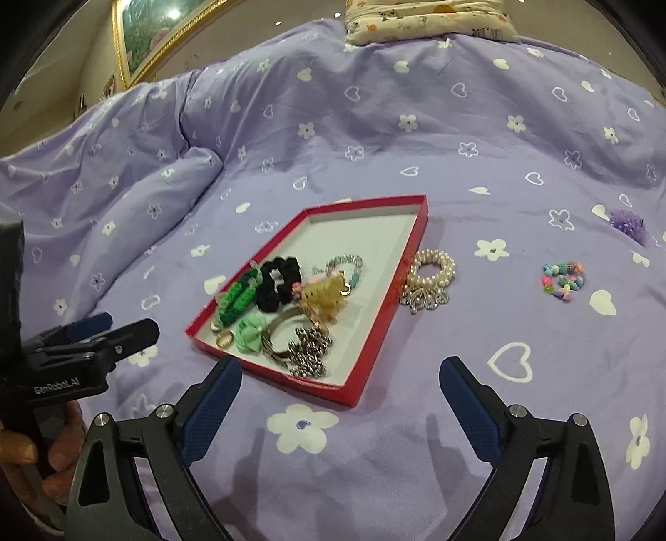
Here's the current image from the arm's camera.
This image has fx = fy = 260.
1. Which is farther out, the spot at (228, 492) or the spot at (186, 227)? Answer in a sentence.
Depth comparison of the spot at (228, 492) and the spot at (186, 227): the farther is the spot at (186, 227).
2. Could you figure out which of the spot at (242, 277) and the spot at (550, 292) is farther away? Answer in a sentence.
From the camera's viewpoint, the farther of the spot at (242, 277) and the spot at (550, 292) is the spot at (242, 277).
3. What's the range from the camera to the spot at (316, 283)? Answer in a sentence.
The camera sees the spot at (316, 283) at a depth of 9.3 inches.
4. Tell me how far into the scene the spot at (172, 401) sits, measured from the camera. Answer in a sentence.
Measured from the camera, the spot at (172, 401) is 5.8 inches away.
